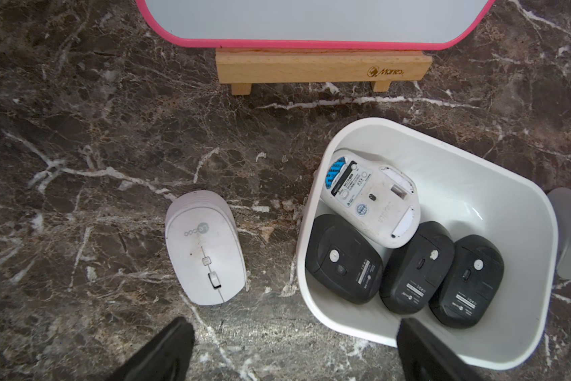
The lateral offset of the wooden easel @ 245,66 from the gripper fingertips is 4 centimetres left.
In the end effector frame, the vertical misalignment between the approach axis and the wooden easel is 10 centimetres up.
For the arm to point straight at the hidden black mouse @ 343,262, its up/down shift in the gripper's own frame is 5 centimetres down.
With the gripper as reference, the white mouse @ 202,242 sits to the left.
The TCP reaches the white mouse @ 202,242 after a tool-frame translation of 8 centimetres left, 3 centimetres down and 9 centimetres forward.
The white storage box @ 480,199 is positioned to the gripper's right.
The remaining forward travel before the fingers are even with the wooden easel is 14 centimetres.
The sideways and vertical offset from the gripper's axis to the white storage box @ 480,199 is 22 centimetres right and 3 centimetres down.
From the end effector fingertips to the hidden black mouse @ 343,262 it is 12 centimetres.
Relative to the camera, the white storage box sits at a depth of 26 centimetres.
